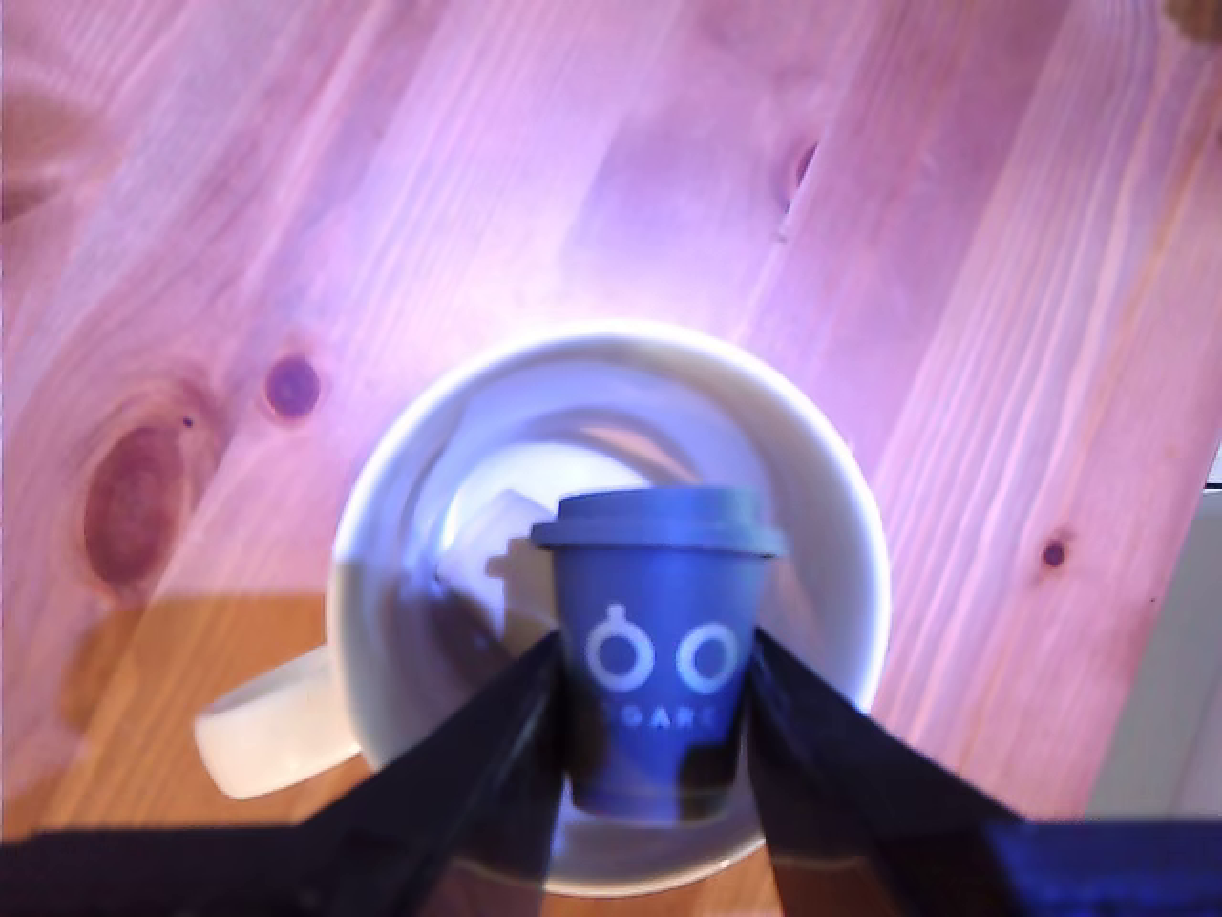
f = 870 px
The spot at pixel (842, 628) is 76 millimetres above the table.
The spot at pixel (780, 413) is 80 millimetres above the table.
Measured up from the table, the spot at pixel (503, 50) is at 0 millimetres.
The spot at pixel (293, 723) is 68 millimetres above the table.
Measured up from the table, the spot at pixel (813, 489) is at 75 millimetres.
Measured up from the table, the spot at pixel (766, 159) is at 0 millimetres.
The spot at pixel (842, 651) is 77 millimetres above the table.
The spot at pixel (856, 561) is 79 millimetres above the table.
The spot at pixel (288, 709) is 68 millimetres above the table.
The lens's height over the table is 204 millimetres.
